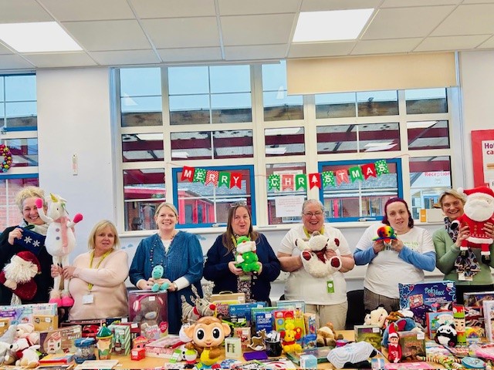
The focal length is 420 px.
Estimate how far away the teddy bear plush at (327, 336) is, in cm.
235.4
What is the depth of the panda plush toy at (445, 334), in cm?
227.9
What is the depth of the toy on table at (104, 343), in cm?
234.0
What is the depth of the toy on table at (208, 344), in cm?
218.4
